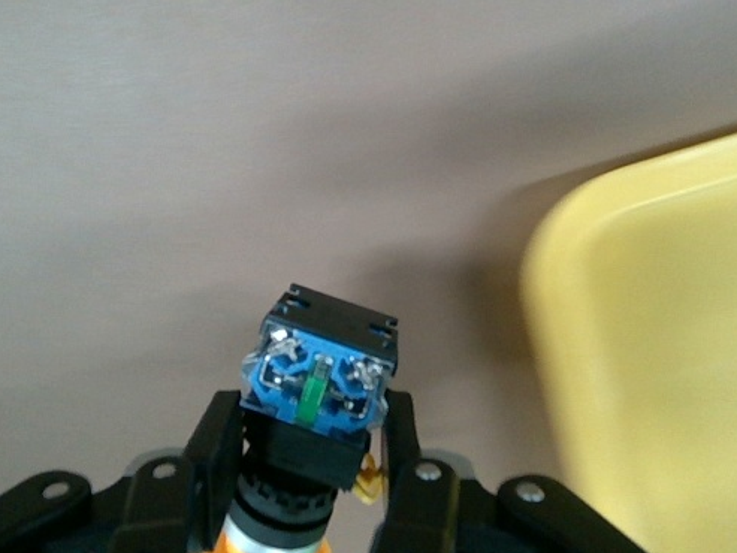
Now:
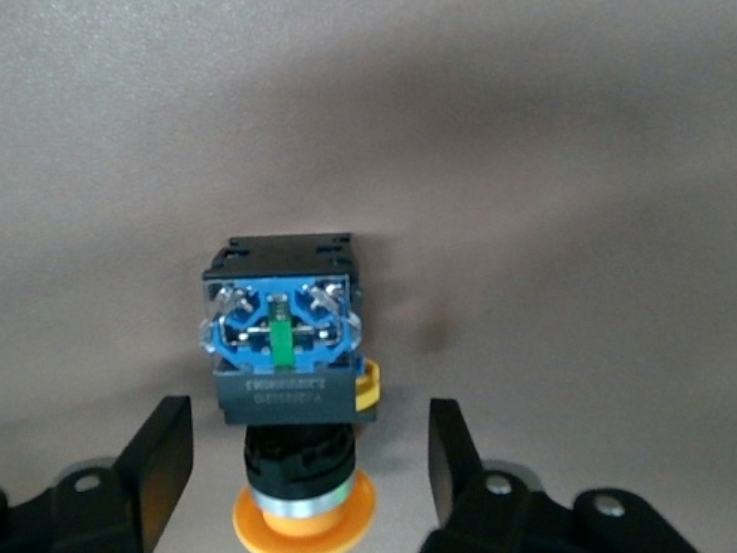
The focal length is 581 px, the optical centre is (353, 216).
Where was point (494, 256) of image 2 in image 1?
out of view
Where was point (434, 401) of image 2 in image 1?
on the gripper
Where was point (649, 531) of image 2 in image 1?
on the gripper
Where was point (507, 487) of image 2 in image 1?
on the gripper
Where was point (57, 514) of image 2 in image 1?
on the gripper
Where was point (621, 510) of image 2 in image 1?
on the gripper
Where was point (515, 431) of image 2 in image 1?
out of view
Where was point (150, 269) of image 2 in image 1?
out of view
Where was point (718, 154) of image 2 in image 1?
out of view
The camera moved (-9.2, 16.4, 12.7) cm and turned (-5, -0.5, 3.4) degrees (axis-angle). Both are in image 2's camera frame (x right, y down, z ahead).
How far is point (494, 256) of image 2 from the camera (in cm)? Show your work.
In image 1: out of view, so can't triangulate
Depth by eye ~ 15.5 cm
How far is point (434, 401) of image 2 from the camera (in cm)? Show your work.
In image 1: it moves with the camera, so can't triangulate
Depth by eye ~ 14.9 cm
